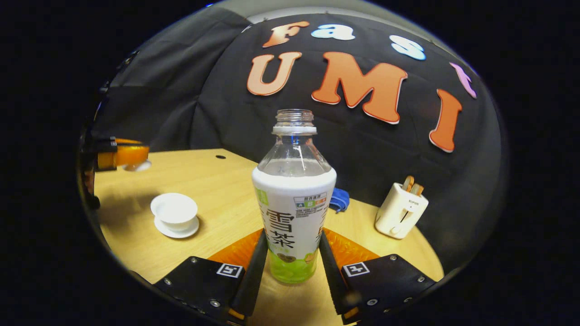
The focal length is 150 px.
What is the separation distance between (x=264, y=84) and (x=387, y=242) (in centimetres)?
83.8

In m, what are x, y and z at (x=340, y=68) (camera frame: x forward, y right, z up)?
(0.423, 0.192, 0.447)

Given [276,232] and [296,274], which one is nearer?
[276,232]

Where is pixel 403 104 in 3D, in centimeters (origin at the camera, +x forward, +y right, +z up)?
(35.8, 40.2, 25.5)

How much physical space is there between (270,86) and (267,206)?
2.148ft

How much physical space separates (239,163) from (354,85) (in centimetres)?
61.8

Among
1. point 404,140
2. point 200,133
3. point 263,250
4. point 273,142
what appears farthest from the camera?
point 200,133

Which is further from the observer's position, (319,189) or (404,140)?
(404,140)

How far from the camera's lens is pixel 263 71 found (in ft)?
1.83

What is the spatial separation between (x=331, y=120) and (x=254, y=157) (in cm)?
40.4

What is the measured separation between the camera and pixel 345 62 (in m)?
0.41

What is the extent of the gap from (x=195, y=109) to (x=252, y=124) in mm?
514

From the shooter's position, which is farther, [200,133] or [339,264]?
[200,133]

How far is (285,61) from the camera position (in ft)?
1.65

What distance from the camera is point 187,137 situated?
756 mm

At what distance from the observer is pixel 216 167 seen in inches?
20.50

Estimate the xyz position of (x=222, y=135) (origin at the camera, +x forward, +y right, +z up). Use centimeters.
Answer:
(71.6, -38.3, 20.0)

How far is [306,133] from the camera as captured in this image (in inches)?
3.48

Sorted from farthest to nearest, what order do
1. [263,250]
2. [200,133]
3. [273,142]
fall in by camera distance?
[200,133] → [273,142] → [263,250]

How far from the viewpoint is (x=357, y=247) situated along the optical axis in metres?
0.09

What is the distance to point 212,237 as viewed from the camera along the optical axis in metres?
0.20

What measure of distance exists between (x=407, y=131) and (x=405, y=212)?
0.31 metres

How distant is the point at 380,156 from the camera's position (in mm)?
450
